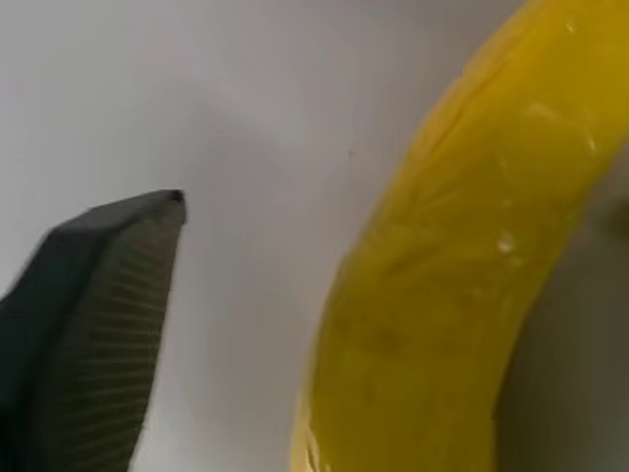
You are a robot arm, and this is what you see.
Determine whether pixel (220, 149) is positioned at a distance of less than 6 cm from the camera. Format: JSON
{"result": false}
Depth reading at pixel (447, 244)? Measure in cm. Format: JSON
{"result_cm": 8.2}
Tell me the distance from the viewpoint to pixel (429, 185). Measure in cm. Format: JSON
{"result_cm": 8.4}
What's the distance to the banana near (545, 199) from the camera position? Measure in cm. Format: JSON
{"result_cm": 8.2}
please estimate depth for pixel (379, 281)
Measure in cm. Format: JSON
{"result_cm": 8.4}
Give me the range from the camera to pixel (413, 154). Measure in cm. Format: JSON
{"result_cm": 8.9}
